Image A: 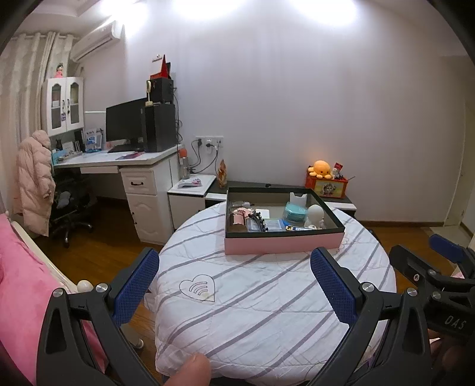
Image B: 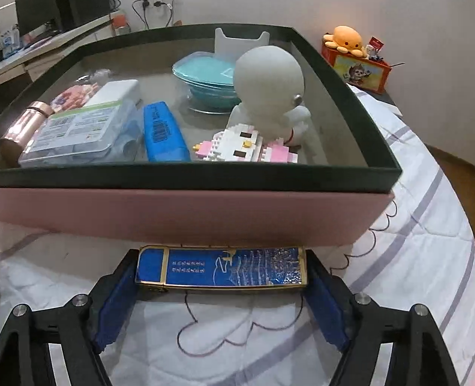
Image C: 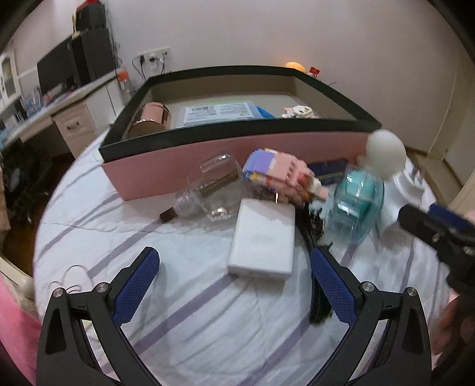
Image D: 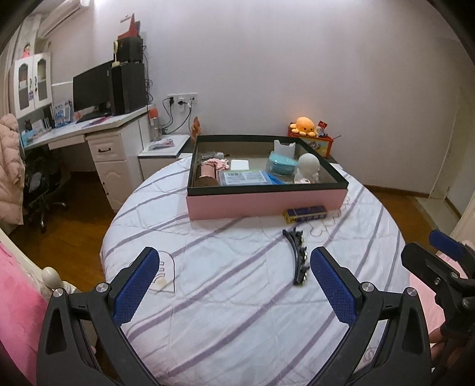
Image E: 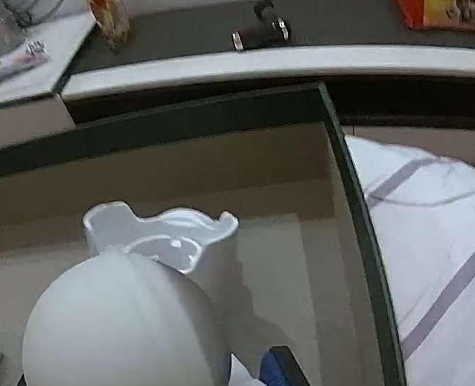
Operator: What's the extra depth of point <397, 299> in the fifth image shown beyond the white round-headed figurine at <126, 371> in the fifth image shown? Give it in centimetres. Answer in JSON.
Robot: {"estimate_cm": 10.4}
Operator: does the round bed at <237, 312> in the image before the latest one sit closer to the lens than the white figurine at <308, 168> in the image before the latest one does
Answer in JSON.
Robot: {"estimate": true}
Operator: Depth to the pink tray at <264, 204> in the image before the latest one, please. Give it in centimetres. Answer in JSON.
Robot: {"estimate_cm": 28.2}
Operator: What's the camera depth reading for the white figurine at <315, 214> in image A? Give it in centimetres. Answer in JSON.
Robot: {"estimate_cm": 43.0}
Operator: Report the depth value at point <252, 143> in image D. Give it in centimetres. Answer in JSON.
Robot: {"estimate_cm": 46.1}
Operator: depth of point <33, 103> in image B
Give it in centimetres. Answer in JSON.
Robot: {"estimate_cm": 13.5}
